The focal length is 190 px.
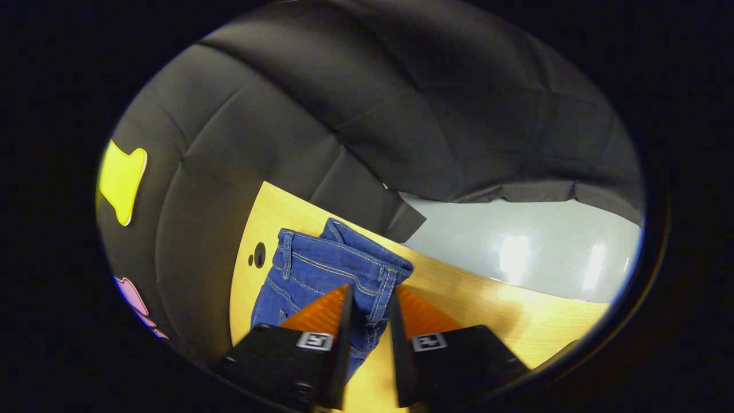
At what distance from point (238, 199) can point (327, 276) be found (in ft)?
1.594

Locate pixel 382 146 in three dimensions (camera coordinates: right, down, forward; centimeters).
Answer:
(4.4, -22.9, 54.2)

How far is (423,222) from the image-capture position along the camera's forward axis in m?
1.099

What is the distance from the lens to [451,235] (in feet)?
3.227

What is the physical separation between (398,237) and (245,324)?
0.989 meters

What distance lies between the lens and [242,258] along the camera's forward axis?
447 millimetres

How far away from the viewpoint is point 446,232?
3.290ft

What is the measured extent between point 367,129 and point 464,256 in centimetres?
88.9

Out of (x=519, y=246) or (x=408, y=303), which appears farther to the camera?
(x=519, y=246)

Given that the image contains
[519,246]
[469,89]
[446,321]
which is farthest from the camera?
[519,246]

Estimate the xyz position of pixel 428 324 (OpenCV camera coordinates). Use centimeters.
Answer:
(2.9, 6.3, 7.0)

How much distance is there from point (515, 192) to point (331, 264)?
34.34 inches

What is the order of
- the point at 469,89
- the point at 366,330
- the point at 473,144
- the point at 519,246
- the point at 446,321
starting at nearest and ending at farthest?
the point at 446,321 → the point at 366,330 → the point at 469,89 → the point at 473,144 → the point at 519,246

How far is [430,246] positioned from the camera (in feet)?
3.410

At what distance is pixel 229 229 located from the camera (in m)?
0.421

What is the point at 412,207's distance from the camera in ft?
3.814

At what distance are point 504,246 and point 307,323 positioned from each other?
3.502ft

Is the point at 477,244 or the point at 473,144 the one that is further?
the point at 477,244

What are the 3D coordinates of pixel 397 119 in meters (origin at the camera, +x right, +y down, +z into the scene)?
(0.076, -0.266, 0.411)

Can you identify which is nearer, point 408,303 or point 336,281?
point 408,303

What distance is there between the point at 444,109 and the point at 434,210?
0.800 metres

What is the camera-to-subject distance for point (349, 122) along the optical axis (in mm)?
457

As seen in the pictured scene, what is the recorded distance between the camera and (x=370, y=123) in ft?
1.452
